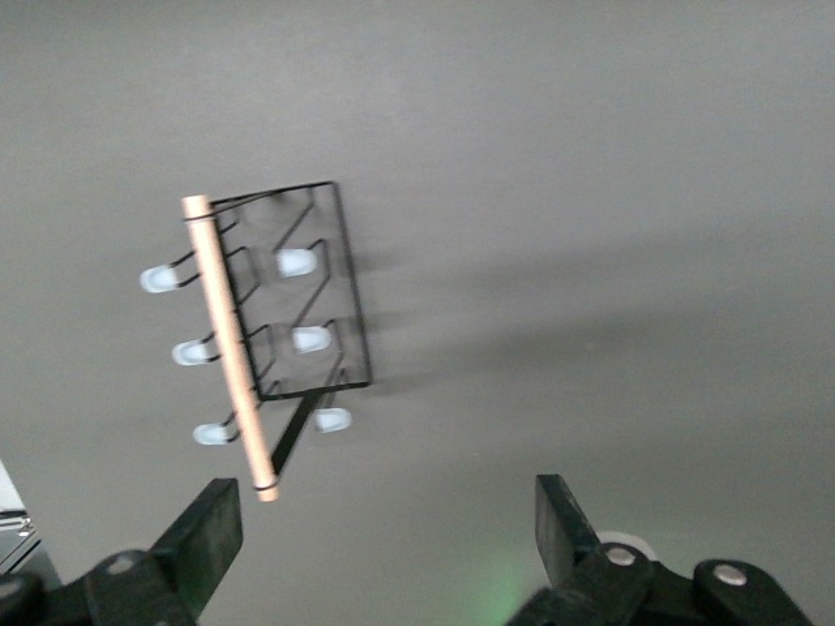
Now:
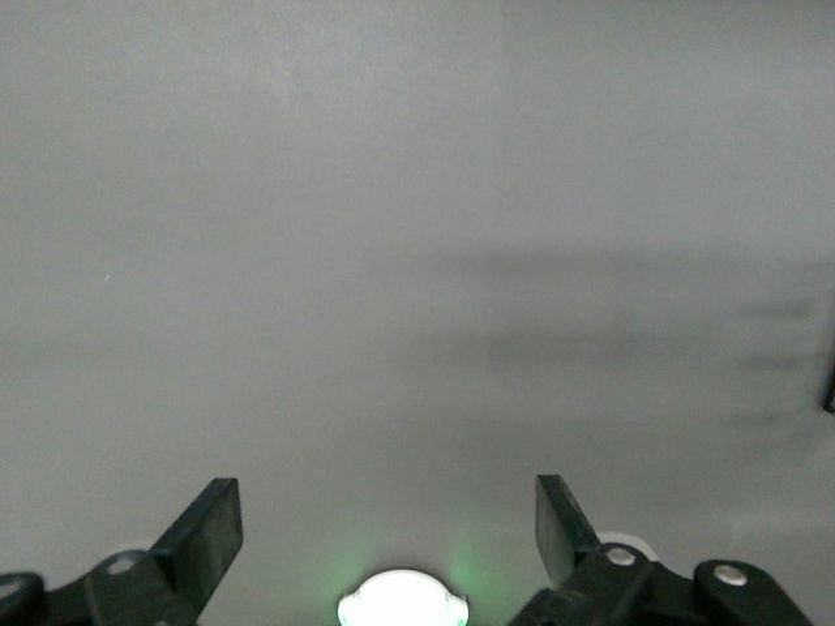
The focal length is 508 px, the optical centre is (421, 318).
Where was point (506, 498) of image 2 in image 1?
[670, 501]
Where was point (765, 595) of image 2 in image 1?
on the gripper
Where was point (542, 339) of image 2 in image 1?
[690, 322]
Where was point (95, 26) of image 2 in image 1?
[205, 81]
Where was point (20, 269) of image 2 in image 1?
[149, 334]
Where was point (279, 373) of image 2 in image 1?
[416, 401]
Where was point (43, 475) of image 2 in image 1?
hidden
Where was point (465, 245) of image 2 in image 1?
[597, 235]
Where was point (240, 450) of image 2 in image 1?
[382, 488]
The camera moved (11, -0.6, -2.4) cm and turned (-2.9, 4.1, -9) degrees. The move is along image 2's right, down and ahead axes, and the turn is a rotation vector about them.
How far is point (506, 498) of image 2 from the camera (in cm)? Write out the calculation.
Match in image 1: (670, 501)
Lens distortion: small
Corrected for the turn = (670, 501) rotated by (2.9, -4.1, 9) degrees = (595, 500)
Disparity in x = 595 - 506 = 89 px
Pixels from centre = 595 - 421 = 174 px
Depth = (focal length × move right - pixels from centre × move ahead) / disparity = (508 × 11 - 174 × (-2.4)) / 89 = (5588 - (-417.6)) / 89 = 6005.6 / 89 = 67.5 cm
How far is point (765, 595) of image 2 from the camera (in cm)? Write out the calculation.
Match in image 1: it moves with the camera, so can't triangulate
Depth by eye ≈ 9.1 cm
